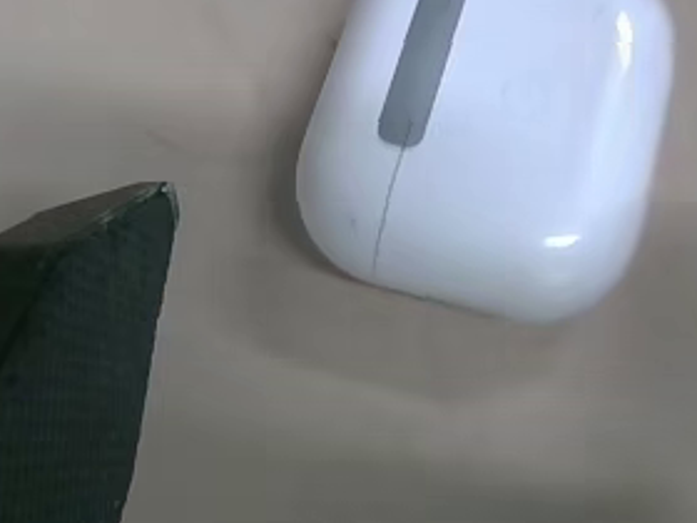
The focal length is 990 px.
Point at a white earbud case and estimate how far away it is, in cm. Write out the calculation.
Location: (489, 120)
Endpoints: (328, 78), (656, 160)
Size in the image = √((656 - 328)² + (160 - 78)²) = 338 px
Real size ≈ 4.3 cm
Depth = focal length · real size / size in the image = 990 · 4.3 / 338 = 12.6 cm
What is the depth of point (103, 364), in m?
0.081
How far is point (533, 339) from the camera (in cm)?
12.6
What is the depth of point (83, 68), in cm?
14.9
